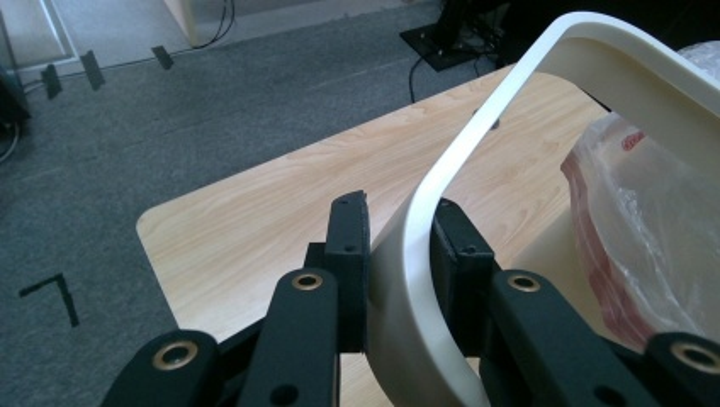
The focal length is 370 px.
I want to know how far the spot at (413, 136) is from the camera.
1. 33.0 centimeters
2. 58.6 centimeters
2

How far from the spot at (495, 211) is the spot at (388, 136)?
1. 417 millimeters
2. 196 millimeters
2

